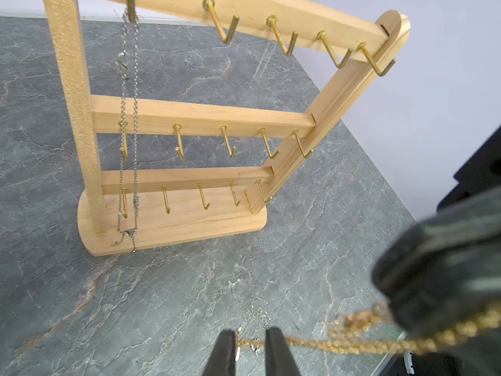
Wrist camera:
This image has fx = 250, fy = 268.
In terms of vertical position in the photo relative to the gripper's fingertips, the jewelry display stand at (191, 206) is further up.
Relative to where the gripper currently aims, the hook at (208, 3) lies 2.0 centimeters to the left and 11.4 centimeters up.
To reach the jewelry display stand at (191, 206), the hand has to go left.
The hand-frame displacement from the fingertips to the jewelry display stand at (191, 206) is 7.7 centimeters to the left, 8.3 centimeters down and 25.4 centimeters forward.
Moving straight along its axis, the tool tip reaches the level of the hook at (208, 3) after 10.1 centimeters.
